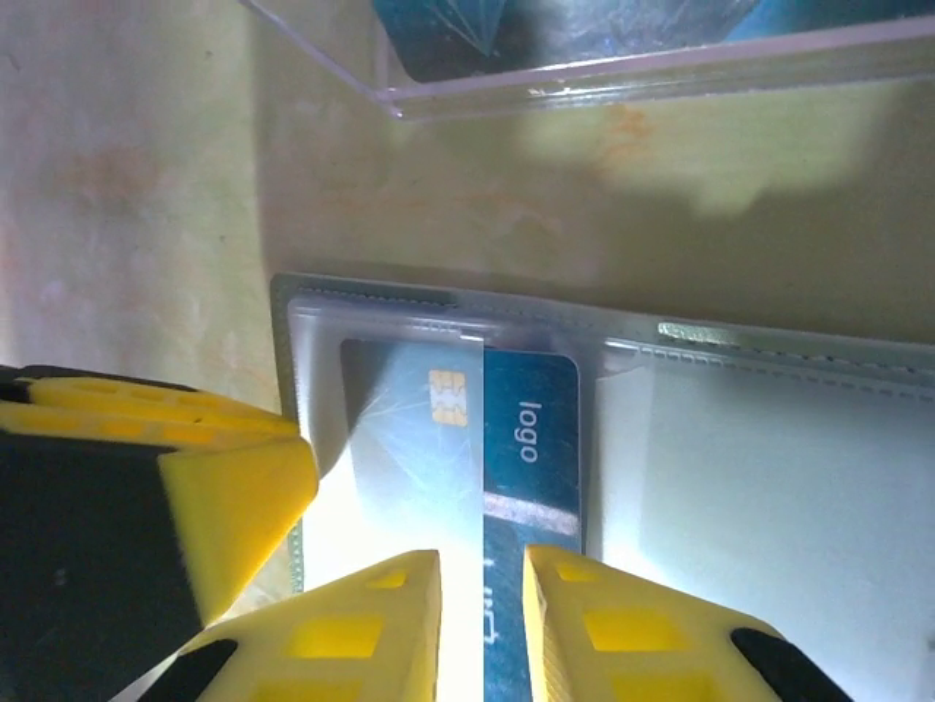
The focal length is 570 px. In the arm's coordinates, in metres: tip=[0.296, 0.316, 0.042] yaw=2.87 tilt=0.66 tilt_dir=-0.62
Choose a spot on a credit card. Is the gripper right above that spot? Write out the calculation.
Credit card: at (531, 388)
Where the gripper would land: (536, 528)
Error right in the image ≈ -0.002 m
Error up in the image ≈ 0.027 m
Image right, in the arm's axes = (cos(yaw), sin(yaw)) = (cos(2.87), sin(2.87)) = (-0.963, 0.268)
Image up, in the arm's axes = (-sin(yaw), cos(yaw)) = (-0.268, -0.963)
Move = error right × image right + error up × image up = -0.002 × (-0.963, 0.268) + 0.027 × (-0.268, -0.963) = (-0.005, -0.027) m
Target = tip + move = (0.296, 0.316) + (-0.005, -0.027) = (0.291, 0.289) m
Length of the move = √((-0.005)² + (-0.027)²) = 0.027 m
Lined up (within 0.02 m)? 0.027 ≥ 0.02, so no
